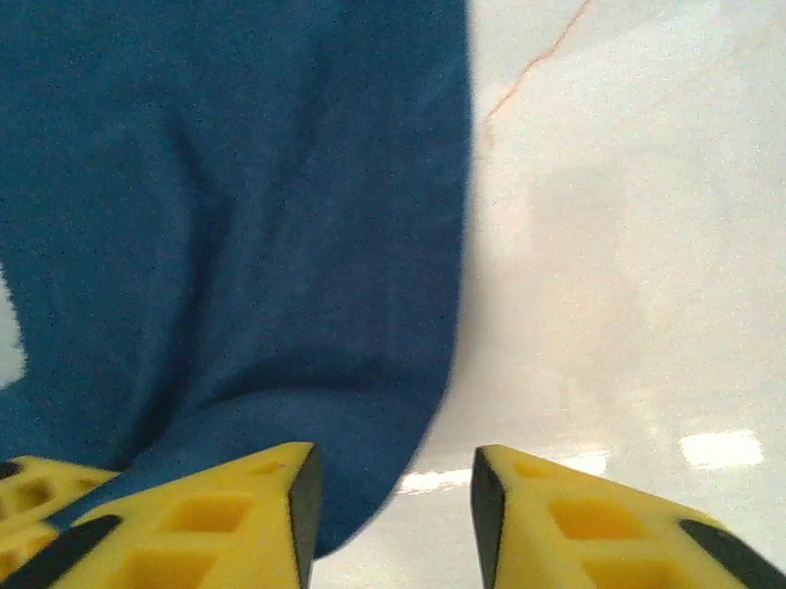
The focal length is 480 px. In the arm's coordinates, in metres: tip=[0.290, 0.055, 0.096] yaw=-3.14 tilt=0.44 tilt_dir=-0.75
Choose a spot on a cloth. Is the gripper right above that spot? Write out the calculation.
Cloth: at (233, 174)
Spot straight below the gripper: (472, 352)
Gap right in the picture ~ -0.096 m
Gap up in the picture ~ 0.063 m
Picture right, in the arm's axes = (cos(yaw), sin(yaw)) = (cos(-3.14), sin(-3.14)) = (-1.000, -0.002)
Picture up, in the arm's axes = (-sin(yaw), cos(yaw)) = (0.002, -1.000)
Move = gap right * picture right + gap up * picture up = -0.096 * (-1.000, -0.002) + 0.063 * (0.002, -1.000) = (0.096, -0.063) m
Goal = tip + move = (0.290, 0.055) + (0.096, -0.063) = (0.386, -0.008) m
Distance to move = sqrt(0.096**2 + (-0.063)**2) = 0.115 m
Lined up (within 0.02 m)? 0.115 >= 0.02, so no
